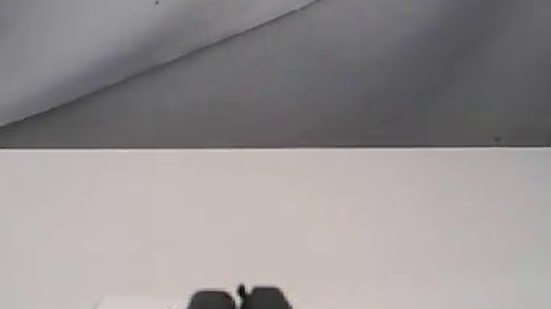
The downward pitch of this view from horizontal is 24 degrees.
